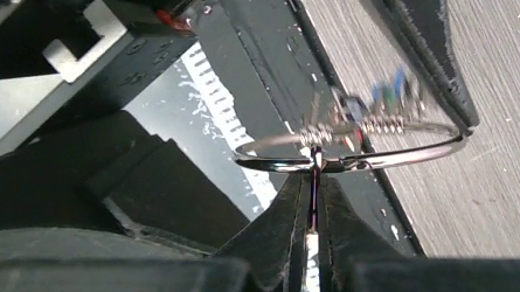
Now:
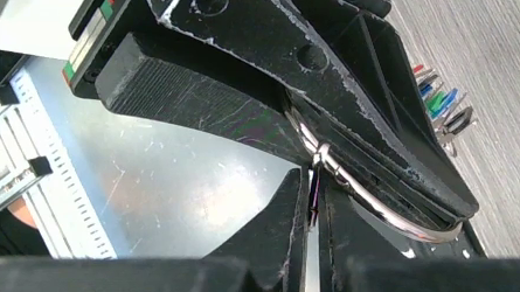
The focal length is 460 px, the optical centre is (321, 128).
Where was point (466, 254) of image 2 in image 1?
[394, 228]
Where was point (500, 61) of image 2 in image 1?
hidden
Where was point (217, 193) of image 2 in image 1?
hidden
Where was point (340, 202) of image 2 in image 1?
on the gripper
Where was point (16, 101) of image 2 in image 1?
out of view
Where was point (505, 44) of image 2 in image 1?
hidden
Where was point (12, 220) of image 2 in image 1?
out of view
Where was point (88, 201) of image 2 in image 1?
out of view
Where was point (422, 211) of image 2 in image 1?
moved
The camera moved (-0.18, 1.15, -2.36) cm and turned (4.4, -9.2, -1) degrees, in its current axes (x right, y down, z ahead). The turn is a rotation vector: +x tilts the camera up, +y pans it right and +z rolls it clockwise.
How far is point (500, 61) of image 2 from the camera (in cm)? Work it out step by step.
Match in image 1: hidden, so can't triangulate
Depth by eye ≈ 43.3 cm
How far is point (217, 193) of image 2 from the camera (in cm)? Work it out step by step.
Match in image 1: hidden, so can't triangulate
Depth by eye ≈ 56.7 cm
